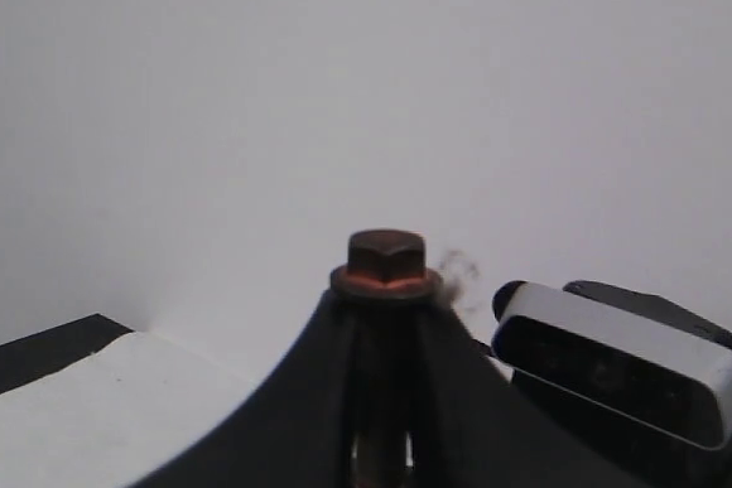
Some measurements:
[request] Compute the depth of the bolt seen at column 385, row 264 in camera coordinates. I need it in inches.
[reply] 4.1
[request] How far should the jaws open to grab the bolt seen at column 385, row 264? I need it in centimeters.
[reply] 1.4
